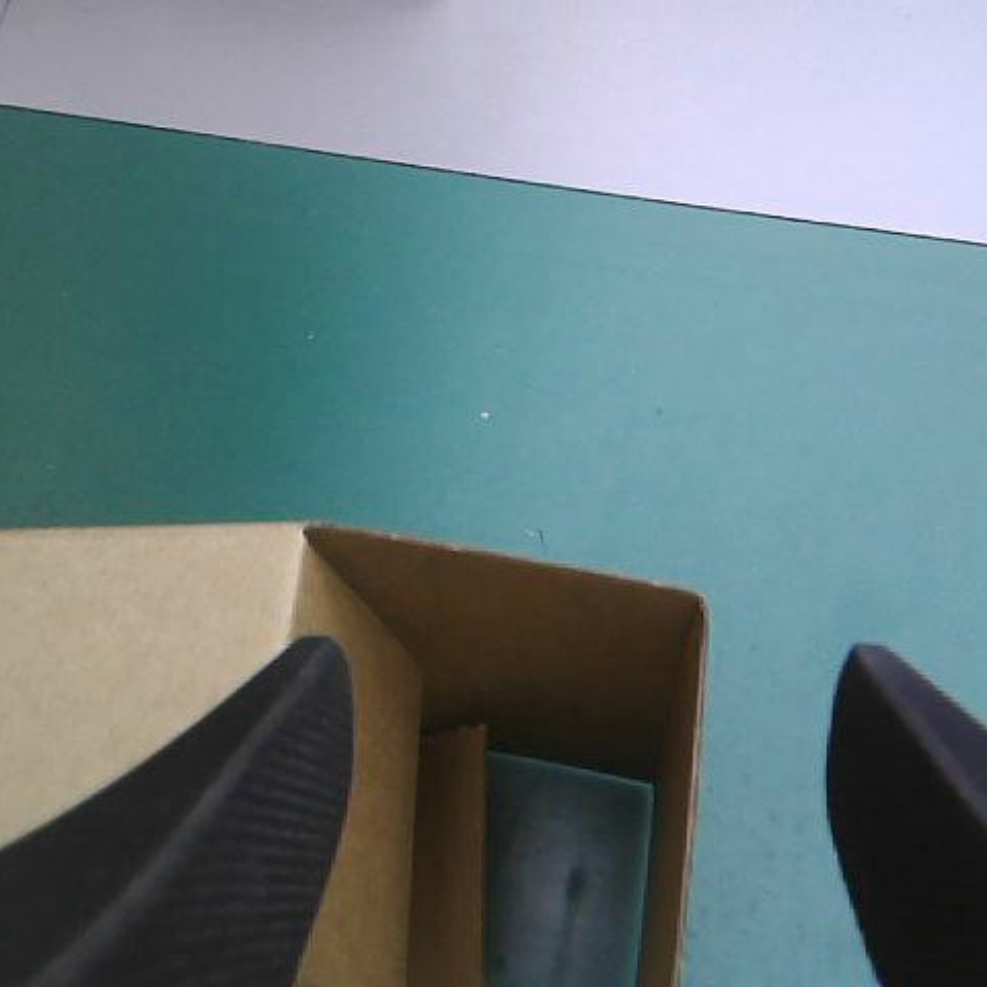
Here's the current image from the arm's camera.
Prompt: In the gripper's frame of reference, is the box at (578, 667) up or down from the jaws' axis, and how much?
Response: down by 106 mm

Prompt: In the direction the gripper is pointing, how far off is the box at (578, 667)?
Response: 173 mm

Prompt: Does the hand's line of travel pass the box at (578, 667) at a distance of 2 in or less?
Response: nope

